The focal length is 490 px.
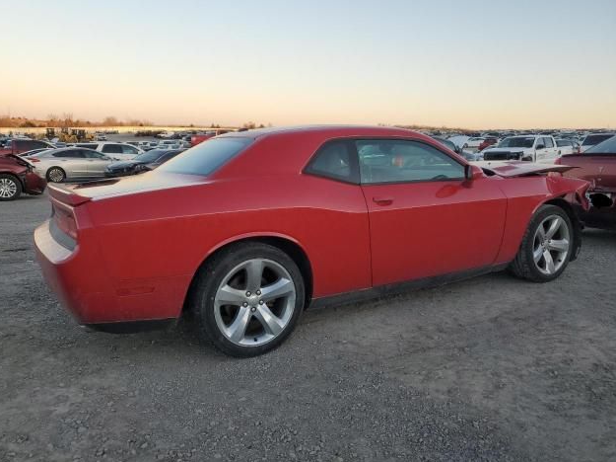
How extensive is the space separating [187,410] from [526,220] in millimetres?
3394

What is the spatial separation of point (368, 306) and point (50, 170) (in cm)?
1656

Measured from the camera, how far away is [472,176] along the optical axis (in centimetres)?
405

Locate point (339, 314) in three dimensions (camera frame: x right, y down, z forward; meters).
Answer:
(0.26, 0.68, 3.98)

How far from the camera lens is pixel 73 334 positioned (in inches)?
140

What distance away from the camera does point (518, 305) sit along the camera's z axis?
163 inches

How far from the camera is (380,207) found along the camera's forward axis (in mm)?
3564

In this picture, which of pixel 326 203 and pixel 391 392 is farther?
pixel 326 203

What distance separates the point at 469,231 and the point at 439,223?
1.22 feet

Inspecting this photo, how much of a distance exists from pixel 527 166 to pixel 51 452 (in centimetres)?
466

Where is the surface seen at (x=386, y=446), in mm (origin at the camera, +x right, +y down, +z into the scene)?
(367, 1002, 2286)

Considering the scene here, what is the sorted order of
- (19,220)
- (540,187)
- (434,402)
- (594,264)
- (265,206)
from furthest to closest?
(19,220) > (594,264) > (540,187) > (265,206) > (434,402)

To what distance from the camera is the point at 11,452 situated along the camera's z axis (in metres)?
2.22

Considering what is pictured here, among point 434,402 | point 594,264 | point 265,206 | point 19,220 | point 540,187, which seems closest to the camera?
point 434,402

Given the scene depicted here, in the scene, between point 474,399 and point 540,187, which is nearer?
point 474,399

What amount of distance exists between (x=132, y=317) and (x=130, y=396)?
44 cm

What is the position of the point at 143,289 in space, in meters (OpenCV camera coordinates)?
(-0.96, 0.34, 2.87)

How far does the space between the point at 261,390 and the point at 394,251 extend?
1471mm

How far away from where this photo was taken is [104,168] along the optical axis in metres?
18.6

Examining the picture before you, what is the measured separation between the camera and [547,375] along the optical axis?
2.93 m

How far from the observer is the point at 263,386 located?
9.34ft

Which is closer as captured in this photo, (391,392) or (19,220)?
(391,392)

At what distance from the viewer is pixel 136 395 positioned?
9.01ft
